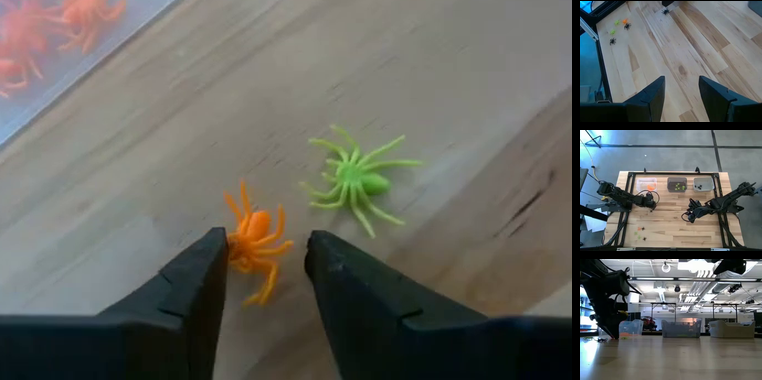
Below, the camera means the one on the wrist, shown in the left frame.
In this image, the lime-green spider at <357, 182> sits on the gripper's right.
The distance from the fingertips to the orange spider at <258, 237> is 0.6 centimeters.
